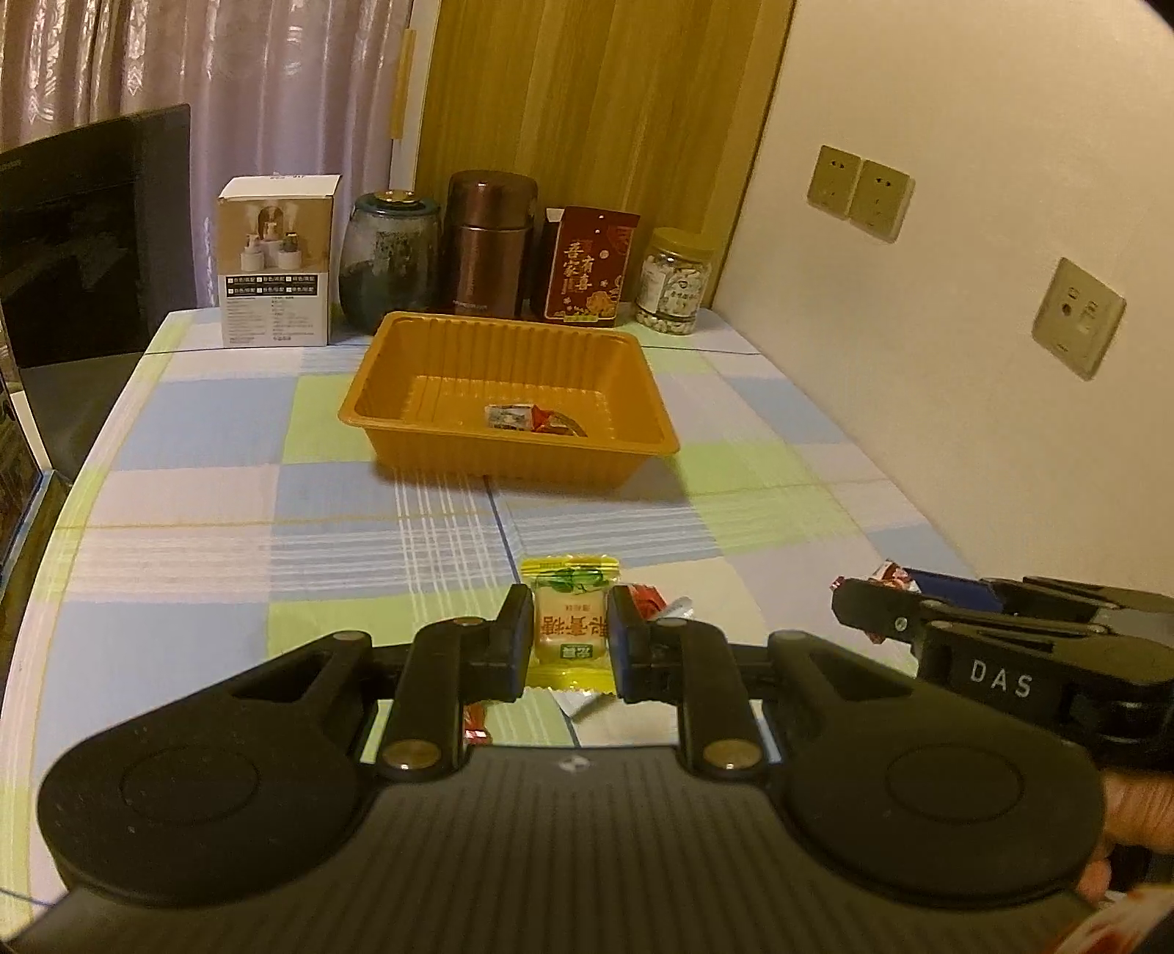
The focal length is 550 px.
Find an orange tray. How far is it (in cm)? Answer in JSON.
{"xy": [425, 382], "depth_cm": 57.3}
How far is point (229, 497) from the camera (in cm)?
38.4
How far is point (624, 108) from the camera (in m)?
0.643
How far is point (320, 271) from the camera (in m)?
0.534
